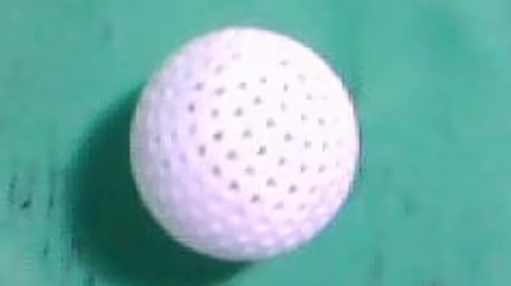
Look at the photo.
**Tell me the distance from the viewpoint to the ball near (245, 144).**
Its depth is about 17.5 cm.

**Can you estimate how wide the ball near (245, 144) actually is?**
Maybe 4.0 cm.

